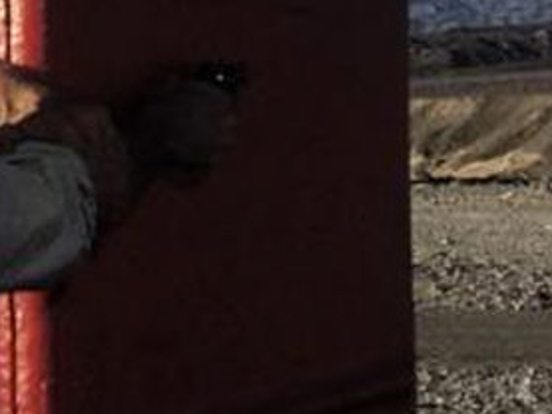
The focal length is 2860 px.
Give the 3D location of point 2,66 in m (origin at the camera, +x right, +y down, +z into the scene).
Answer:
(-0.29, -0.15, 3.12)

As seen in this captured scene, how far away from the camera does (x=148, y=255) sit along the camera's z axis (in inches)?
135

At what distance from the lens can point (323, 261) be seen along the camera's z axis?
12.7ft

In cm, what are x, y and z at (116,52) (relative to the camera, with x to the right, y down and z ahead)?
(-18, -18, 334)

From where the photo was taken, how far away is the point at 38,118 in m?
3.03

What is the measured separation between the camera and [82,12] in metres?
3.29

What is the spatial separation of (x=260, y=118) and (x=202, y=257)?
0.76ft

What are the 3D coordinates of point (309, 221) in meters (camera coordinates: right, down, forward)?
(0.05, 0.02, 3.83)

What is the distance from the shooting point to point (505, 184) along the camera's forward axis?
51.2 meters

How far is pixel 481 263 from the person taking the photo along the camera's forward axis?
2529cm

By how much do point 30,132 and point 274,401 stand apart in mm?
828

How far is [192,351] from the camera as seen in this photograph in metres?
3.53

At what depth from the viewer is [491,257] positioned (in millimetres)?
26813

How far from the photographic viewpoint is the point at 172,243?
11.4 ft
